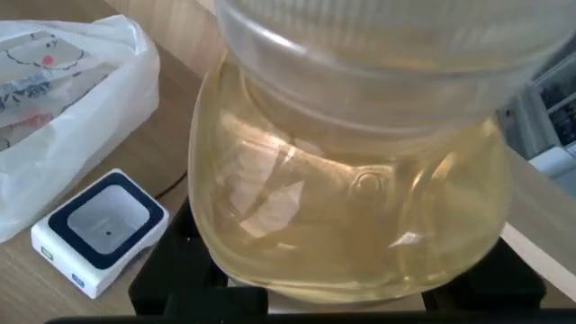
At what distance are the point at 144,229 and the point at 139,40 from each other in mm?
281

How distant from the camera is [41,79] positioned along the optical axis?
1.317ft

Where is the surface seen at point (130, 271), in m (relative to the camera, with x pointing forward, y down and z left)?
(0.367, 0.141, 0.196)

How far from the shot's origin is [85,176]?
1.284 ft

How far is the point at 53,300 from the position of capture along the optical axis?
1.042ft

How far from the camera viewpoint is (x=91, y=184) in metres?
0.389

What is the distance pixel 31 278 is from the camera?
317 mm

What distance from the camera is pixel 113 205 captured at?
0.355m

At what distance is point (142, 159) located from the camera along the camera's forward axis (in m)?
0.454

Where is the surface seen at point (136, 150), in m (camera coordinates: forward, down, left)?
(0.457, -0.015, 0.234)

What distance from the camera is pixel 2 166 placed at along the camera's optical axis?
285 millimetres

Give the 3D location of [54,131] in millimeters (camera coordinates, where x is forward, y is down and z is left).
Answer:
(320, -31, 256)

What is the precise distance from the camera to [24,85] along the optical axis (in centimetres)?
39.3

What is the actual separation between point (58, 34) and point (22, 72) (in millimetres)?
70

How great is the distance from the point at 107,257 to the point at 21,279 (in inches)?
3.42

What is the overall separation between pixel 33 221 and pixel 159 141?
202mm

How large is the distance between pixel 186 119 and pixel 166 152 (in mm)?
86

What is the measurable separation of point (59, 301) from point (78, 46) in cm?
33.5
